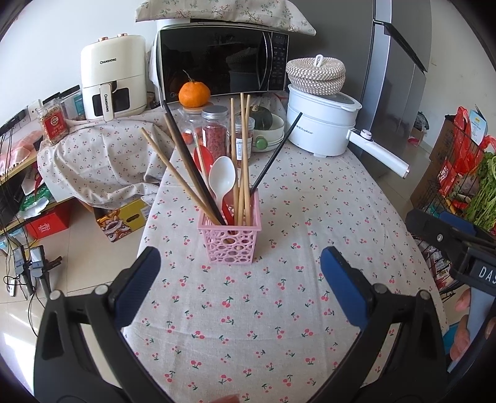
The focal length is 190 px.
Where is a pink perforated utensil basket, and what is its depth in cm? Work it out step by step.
Pixel: (228, 244)
Edges: (201, 232), (261, 226)
Size in pixels = √((261 - 201)² + (232 - 226)²) = 60 px
Physical size ≈ 7.5 cm
Distance from the camera = focal length · physical size / size in pixels = 190 · 7.5 / 60 = 23.8 cm
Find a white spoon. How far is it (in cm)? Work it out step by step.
Pixel: (223, 171)
Edges: (208, 176), (232, 188)
Size in pixels = √((232 - 208)² + (188 - 176)²) = 27 px
Physical size ≈ 3.6 cm
Distance from the camera = focal length · physical size / size in pixels = 190 · 3.6 / 27 = 25.3 cm
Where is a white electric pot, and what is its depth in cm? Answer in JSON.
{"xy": [324, 130], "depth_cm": 46.3}
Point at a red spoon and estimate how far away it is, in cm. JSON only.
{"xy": [207, 157], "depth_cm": 26.0}
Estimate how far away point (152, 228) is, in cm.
32.9
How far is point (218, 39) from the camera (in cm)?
43.0
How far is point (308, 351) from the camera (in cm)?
18.2
